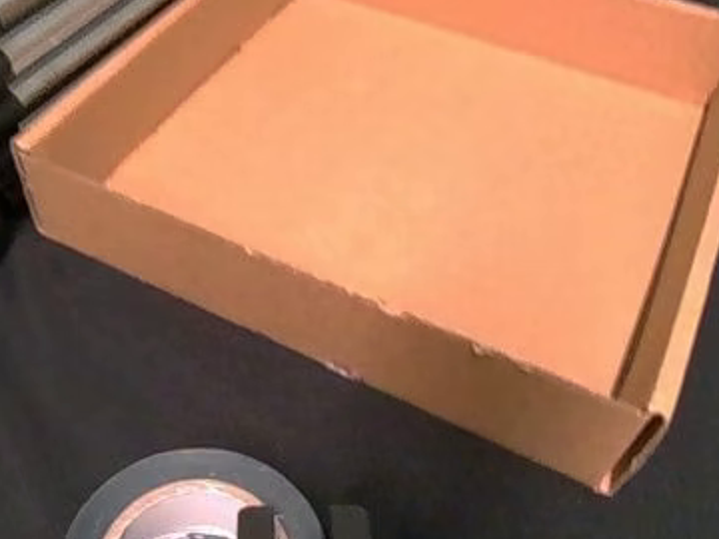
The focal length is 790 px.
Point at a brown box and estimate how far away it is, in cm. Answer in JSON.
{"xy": [436, 160], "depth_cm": 29.9}
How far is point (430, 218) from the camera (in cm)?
27.9
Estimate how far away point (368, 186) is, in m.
0.289
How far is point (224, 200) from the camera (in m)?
0.284
